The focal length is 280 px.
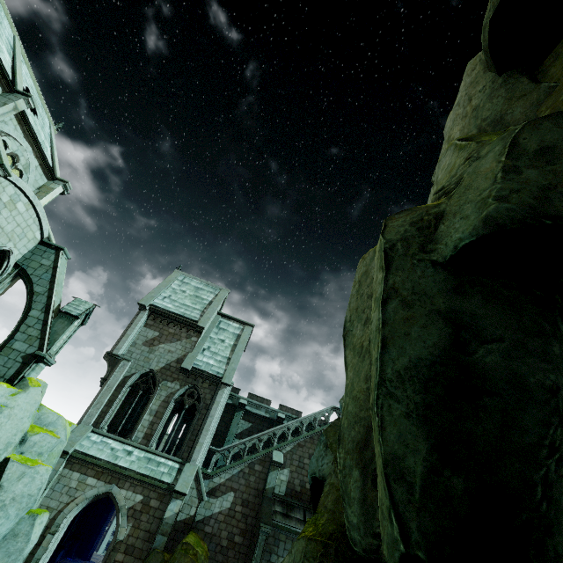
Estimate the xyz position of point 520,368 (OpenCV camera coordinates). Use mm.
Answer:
(2292, 831, 2701)

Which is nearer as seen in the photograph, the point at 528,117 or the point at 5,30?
the point at 528,117

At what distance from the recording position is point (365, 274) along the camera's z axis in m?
6.30

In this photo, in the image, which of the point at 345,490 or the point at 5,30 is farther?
the point at 5,30

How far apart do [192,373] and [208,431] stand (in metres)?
4.09

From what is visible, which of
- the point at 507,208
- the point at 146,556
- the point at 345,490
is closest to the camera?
the point at 507,208

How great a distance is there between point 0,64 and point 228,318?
68.7 feet

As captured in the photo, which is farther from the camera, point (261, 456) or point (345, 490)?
point (261, 456)

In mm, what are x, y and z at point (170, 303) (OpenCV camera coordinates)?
(-9111, 1765, 23047)

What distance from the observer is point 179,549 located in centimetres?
1355

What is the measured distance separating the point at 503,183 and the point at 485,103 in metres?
3.79

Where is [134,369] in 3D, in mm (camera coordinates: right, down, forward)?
(-10289, 6112, 19656)

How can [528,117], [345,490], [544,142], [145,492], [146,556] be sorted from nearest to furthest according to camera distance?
[544,142] < [345,490] < [528,117] < [146,556] < [145,492]

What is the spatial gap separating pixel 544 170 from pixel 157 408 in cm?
2140

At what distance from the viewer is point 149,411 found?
18.5m

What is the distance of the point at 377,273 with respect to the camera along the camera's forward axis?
14.6 ft

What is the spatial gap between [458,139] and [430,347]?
4.22m

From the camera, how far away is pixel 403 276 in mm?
3887

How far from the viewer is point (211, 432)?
1848 centimetres

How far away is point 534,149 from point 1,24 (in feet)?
91.0

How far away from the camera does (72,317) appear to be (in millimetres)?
15586

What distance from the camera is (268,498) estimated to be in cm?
1753

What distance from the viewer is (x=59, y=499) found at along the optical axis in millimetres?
14672
